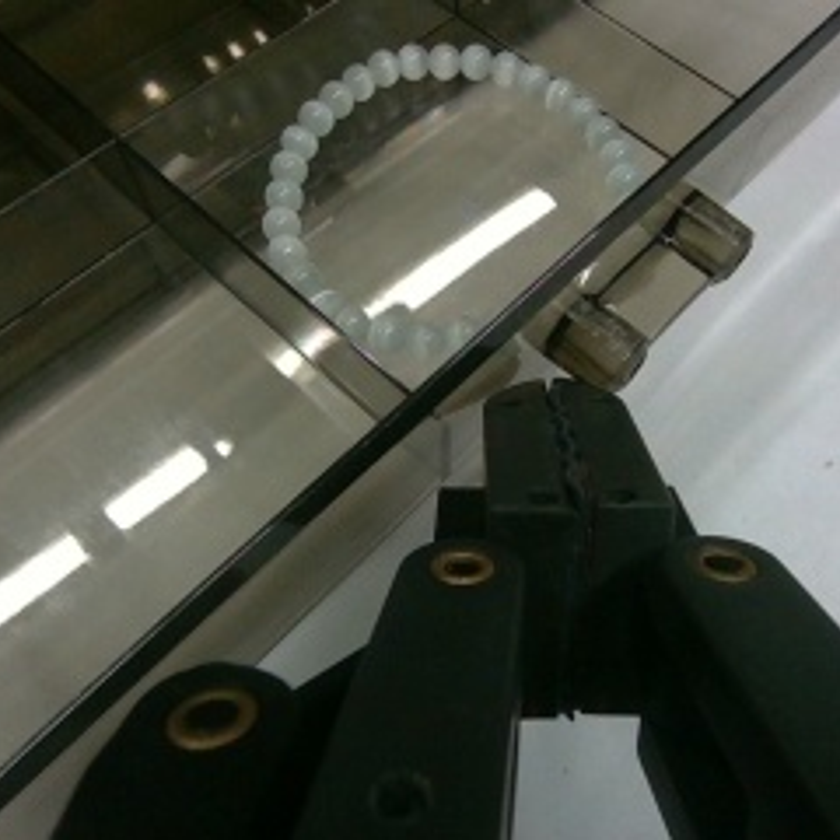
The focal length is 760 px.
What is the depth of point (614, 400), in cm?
9.5
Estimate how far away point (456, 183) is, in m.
0.17
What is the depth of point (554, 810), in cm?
11.1
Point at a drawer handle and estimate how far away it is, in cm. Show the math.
Position in the image: (645, 292)
Endpoints: (566, 369), (725, 211)
Apparent size = sqrt((725 - 566)**2 + (369 - 211)**2) = 224 px
Real size ~ 2.9 cm
Depth = focal length * real size / apparent size = 760 * 2.9 / 224 = 9.8 cm
